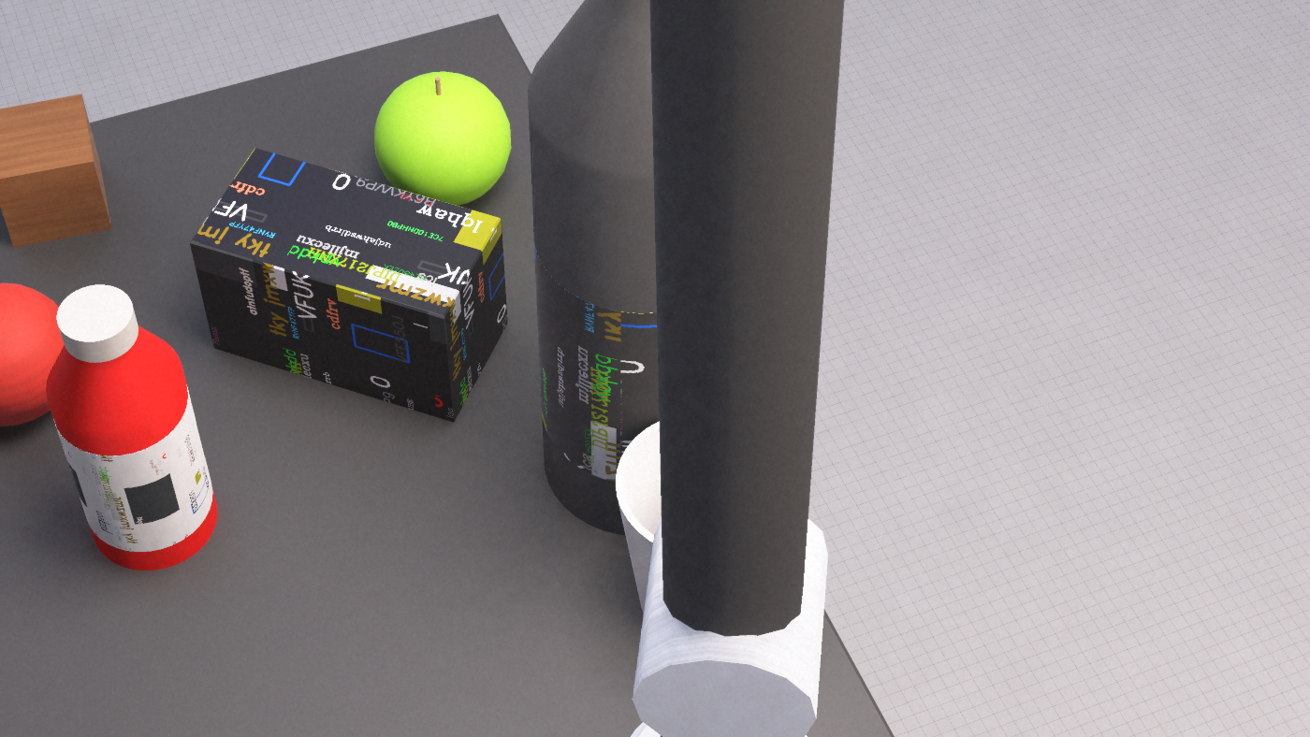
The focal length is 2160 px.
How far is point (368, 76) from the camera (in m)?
1.16
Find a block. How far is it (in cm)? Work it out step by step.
Position in the image: (50, 172)
Opposite edges: (35, 103), (60, 239)
Size in the image = √((60 − 35)² + (239 − 103)²) = 138 px
Actual size ≈ 6.8 cm
Depth = focal length × actual size ÷ size in the image = 2160 × 6.8 ÷ 138 = 106.4 cm
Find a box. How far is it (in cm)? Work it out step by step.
Position in the image: (353, 282)
Opposite edges: (197, 233), (504, 328)
Size in the image = √((504 − 197)² + (328 − 233)²) = 321 px
Actual size ≈ 15.1 cm
Depth = focal length × actual size ÷ size in the image = 2160 × 15.1 ÷ 321 = 101.6 cm
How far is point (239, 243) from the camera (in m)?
0.98
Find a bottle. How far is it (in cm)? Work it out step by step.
Position in the image: (129, 434)
Opposite edges: (64, 448), (191, 405)
Size in the image = √((191 − 64)² + (448 − 405)²) = 134 px
Actual size ≈ 5.4 cm
Depth = focal length × actual size ÷ size in the image = 2160 × 5.4 ÷ 134 = 87.0 cm
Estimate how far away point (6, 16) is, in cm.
209.0
